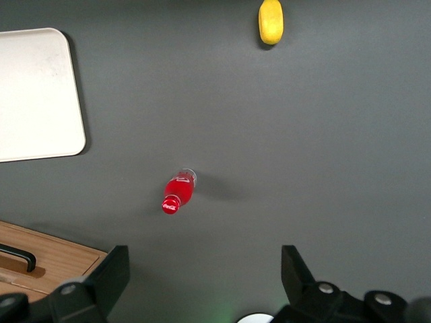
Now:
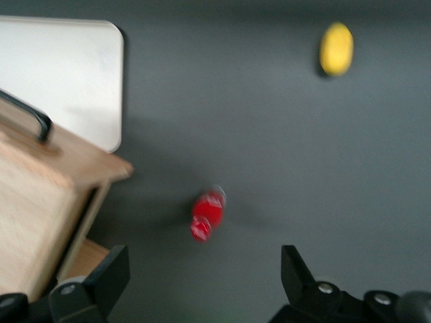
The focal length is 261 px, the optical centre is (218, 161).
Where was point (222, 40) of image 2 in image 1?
[164, 29]
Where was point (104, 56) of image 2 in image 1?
[53, 61]
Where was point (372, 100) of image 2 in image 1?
[313, 63]
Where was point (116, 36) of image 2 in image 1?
[61, 41]
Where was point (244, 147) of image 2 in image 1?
[204, 127]
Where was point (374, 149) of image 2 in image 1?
[322, 107]
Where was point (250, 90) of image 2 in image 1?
[199, 72]
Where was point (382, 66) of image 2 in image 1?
[316, 30]
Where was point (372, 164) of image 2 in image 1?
[324, 122]
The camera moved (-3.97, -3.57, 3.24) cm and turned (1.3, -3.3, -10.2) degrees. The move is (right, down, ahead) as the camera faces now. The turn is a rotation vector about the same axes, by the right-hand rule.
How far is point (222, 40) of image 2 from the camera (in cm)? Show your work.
Match in image 1: (164, 29)
Lens distortion: small
With the camera's turn undone = (164, 29) rotated by (-1.3, 3.3, 10.2) degrees = (203, 31)
Disparity in x = 203 - 222 = -19 px
Pixels from centre = 203 - 218 = -15 px
Depth = (focal length * move right - pixels from centre * move ahead) / disparity = (261 * (-3.97) - (-15) * 3.24) / (-19) = (-1036.17 - (-48.6)) / (-19) = -987.57 / (-19) = 52.0 cm
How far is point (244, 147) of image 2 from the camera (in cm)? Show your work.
Match in image 1: (204, 127)
Lens distortion: small
With the camera's turn undone = (204, 127) rotated by (-1.3, 3.3, 10.2) degrees = (225, 132)
Disparity in x = 225 - 244 = -19 px
Pixels from centre = 225 - 218 = 7 px
Depth = (focal length * move right - pixels from centre * move ahead) / disparity = (261 * (-3.97) - 7 * 3.24) / (-19) = (-1036.17 - 22.68) / (-19) = -1058.85 / (-19) = 55.7 cm
